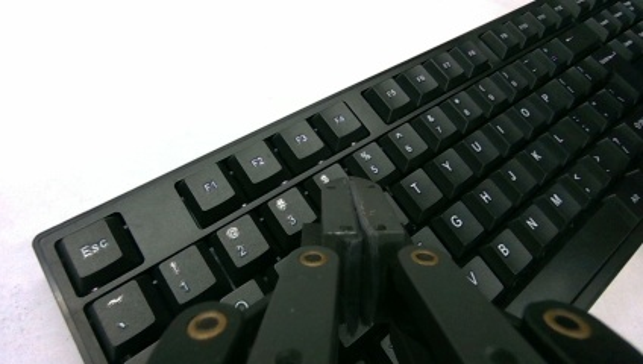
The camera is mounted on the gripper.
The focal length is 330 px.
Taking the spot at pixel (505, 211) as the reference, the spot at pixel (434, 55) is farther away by 3 cm.
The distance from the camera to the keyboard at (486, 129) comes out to 15 cm.
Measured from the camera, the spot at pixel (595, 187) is 14 cm away.
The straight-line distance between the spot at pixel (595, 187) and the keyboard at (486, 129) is 5 cm.
